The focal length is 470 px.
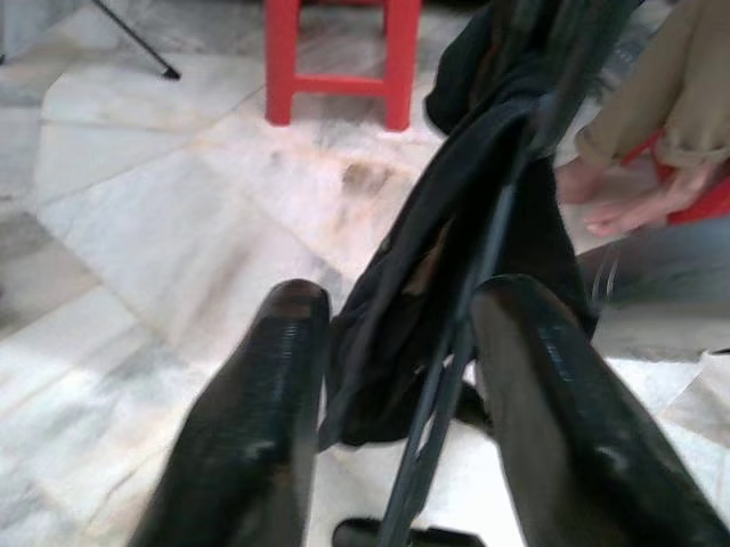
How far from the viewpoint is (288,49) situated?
0.902 metres

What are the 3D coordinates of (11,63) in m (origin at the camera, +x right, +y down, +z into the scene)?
(-0.823, -0.480, 1.053)

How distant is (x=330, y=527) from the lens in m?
0.719

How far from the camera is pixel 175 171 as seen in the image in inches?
38.49

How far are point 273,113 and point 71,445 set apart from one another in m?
0.751

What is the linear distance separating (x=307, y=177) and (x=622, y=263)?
77.6 cm

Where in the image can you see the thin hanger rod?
(456, 376)

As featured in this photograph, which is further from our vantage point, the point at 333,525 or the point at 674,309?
the point at 333,525

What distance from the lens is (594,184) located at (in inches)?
39.80

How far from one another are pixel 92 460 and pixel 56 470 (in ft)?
0.173

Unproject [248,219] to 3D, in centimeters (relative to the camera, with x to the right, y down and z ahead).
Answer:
(-25.3, -10.9, 95.2)

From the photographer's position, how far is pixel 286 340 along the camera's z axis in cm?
7.2

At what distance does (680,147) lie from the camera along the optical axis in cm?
82.6

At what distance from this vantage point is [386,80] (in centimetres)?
100.3

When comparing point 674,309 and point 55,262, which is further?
point 55,262

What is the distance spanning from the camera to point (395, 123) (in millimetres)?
1098

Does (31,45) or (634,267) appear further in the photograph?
(31,45)

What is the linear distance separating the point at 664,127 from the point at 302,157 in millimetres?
718
